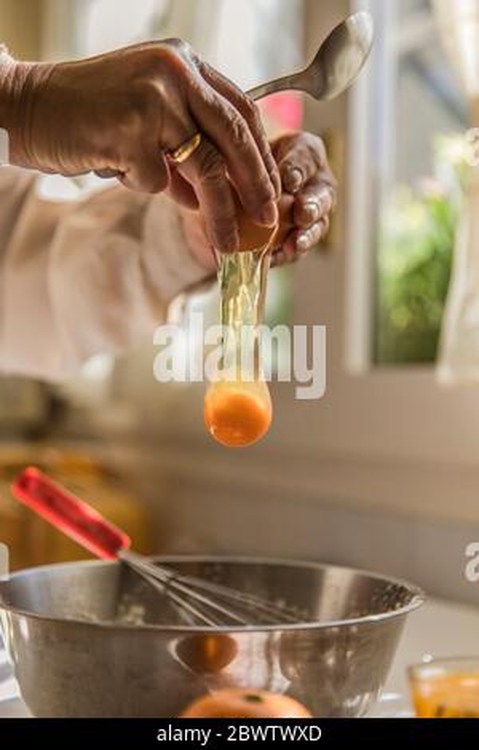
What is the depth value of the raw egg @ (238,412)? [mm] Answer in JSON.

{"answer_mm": 979}

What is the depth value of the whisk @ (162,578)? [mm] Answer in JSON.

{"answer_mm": 1041}

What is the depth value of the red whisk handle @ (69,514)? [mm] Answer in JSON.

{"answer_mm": 1094}

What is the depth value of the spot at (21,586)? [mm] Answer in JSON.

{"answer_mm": 989}

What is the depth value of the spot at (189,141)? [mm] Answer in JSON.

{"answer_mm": 904}

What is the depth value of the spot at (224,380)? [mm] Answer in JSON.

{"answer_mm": 993}

